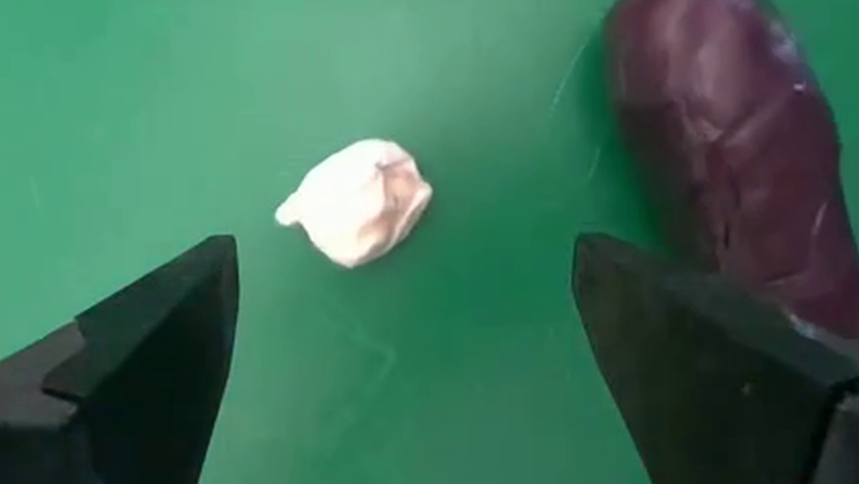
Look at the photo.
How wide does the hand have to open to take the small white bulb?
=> 0.034 m.
